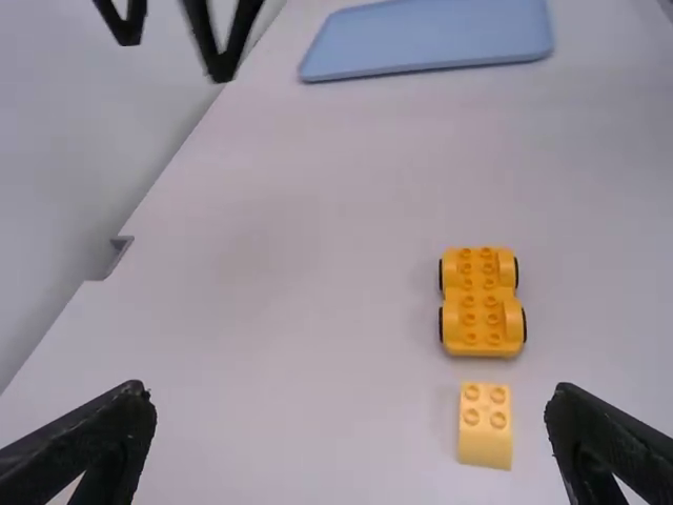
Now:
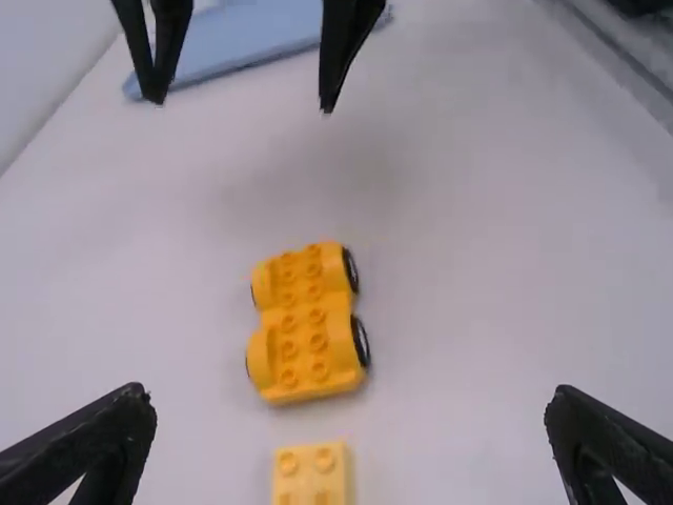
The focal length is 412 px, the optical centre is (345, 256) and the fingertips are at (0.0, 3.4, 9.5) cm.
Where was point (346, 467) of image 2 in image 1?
[510, 403]
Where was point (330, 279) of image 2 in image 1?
[504, 277]
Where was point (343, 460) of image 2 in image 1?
[509, 398]
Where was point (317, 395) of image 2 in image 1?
[487, 354]
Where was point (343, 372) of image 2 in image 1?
[511, 343]
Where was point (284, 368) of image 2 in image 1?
[468, 331]
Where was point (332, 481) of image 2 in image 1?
[503, 408]
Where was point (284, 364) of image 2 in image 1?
[467, 328]
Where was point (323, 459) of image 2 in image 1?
[498, 394]
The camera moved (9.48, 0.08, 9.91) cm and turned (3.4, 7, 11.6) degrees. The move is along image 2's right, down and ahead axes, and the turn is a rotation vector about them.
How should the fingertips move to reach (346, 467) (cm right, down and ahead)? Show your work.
Same point in image 1: (510, 403)
Lens distortion: small
Without the rotation = (510, 403) rotated by (-3.4, -7, -11.6) degrees = (485, 393)
Parallax in x = 485 - 346 = 139 px
Pixels from centre = 485 - 345 = 140 px
Depth = (focal length × move right - pixels from centre × move ahead) / parallax = (412 × 9.48 - 140 × 9.91) / 139 = (3905.76 - 1387.4) / 139 = 2518.36 / 139 = 18.1 cm
Right of the camera = (x - centre x) × depth / focal length = (346 - 345) × 18.1 / 412 = 0.0 cm
Down from the camera = (y - centre y) × depth / focal length = (467 - 256) × 18.1 / 412 = 9.3 cm
From the fingertips = (right, down, depth) - fingertips = (0.0, 9.3, 18.1) - (0.0, 3.4, 9.5) = (0.0, 5.9, 8.6) cm
Would closing now pinch that exact spot? no
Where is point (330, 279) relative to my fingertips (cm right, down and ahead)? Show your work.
Same point in image 1: (504, 277)
Lens distortion: small
Without the rotation = (504, 277) rotated by (-3.4, -7, -11.6) degrees = (452, 274)
Parallax in x = 452 - 330 = 122 px
Pixels from centre = 452 - 345 = 107 px
Depth = (focal length × move right - pixels from centre × move ahead) / parallax = (412 × 9.48 - 107 × 9.91) / 122 = (3905.76 - 1060.37) / 122 = 2845.39 / 122 = 23.3 cm
Right of the camera = (x - centre x) × depth / focal length = (330 - 345) × 23.3 / 412 = -0.8 cm
Down from the camera = (y - centre y) × depth / focal length = (279 - 256) × 23.3 / 412 = 1.3 cm
From the fingertips = (right, down, depth) - fingertips = (-0.8, 1.3, 23.3) - (0.0, 3.4, 9.5) = (-0.8, -2.1, 13.8) cm
Would closing now pinch that exact spot? no
